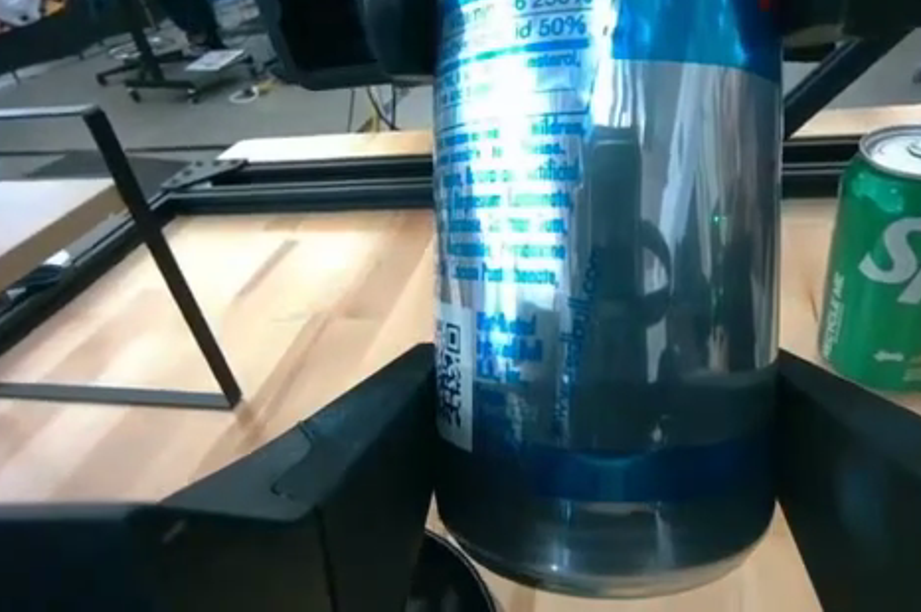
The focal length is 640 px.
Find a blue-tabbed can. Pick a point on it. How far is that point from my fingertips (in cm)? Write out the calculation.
Where the fingertips would meet: at (600, 375), depth ≈ 11.0 cm
Blue-tabbed can: at (607, 97), depth ≈ 7.8 cm
Ahead = object depth - fingertip depth = 7.8 - 11.0 = -3.2 cm
Right of the fingertips ≈ -0.2 cm
Down from the fingertips ≈ -3.9 cm
Total distance = √(ahead² + right² + down²) = √((-3.2)² + (-0.2)² + (-3.9)²) = 5.0 cm
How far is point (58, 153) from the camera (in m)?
3.193
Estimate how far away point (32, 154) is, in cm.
320.6
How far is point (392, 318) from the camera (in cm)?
42.4
